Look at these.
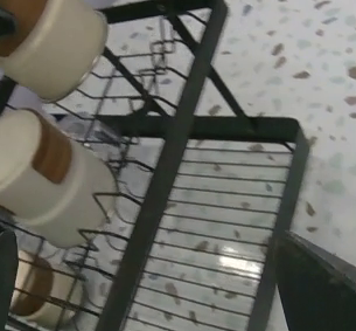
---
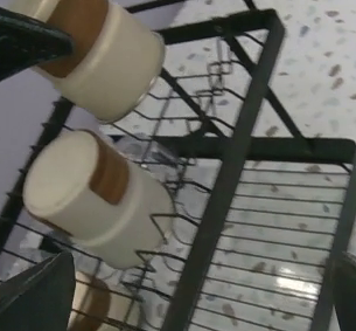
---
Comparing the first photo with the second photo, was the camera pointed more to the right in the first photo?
Yes
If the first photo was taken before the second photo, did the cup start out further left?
Yes
